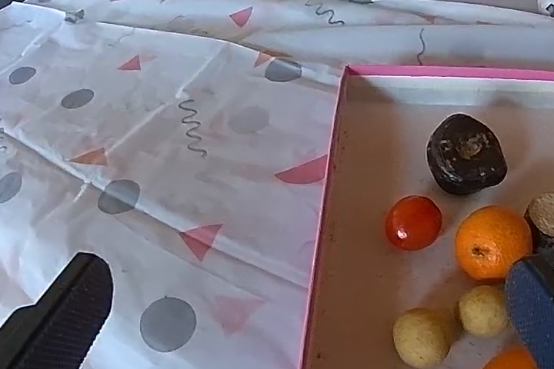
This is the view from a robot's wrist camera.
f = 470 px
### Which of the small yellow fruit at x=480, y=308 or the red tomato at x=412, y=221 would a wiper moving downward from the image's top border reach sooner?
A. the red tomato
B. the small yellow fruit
A

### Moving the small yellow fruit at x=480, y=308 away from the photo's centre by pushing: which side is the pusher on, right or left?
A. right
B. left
B

